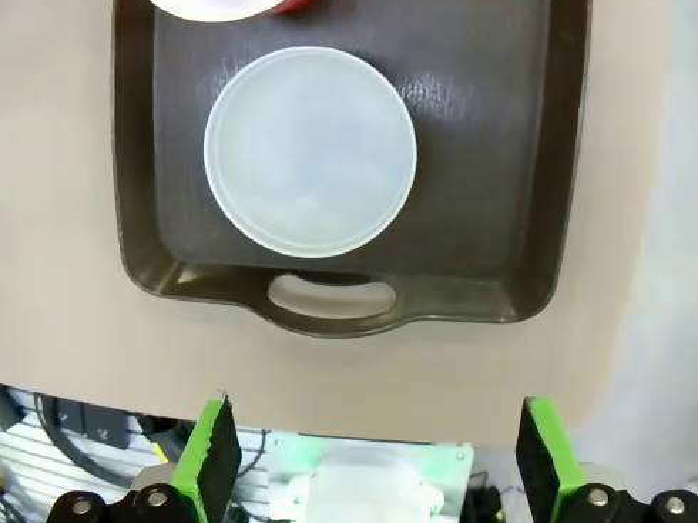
Q: What's the actual width across the white bowl near (309, 141)?
A: Approximately 115mm.
Q: Estimate depth: the white bowl near (309, 141).
A: Approximately 305mm.
Q: From where this photo was taken, how far away is the tray near (467, 6)?
A: Approximately 281mm.
